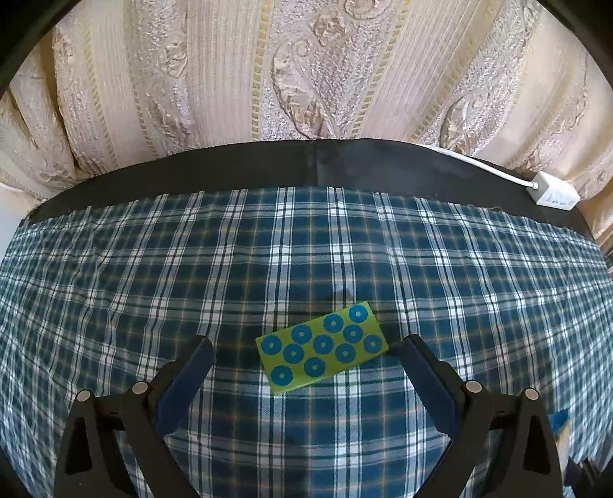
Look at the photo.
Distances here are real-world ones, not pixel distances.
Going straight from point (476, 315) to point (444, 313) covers 38 millimetres.
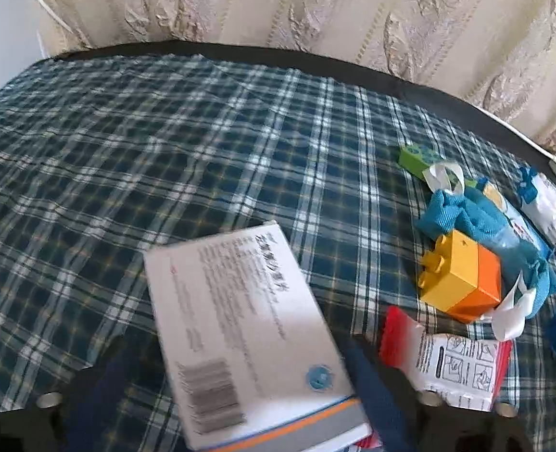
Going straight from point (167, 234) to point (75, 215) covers 64 millimetres.
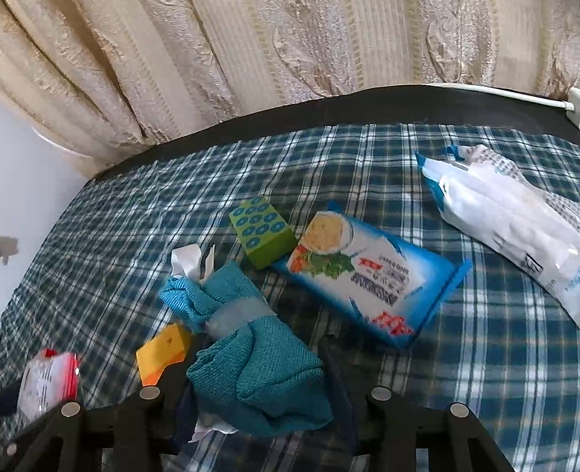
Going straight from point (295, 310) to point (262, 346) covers 54 millimetres.
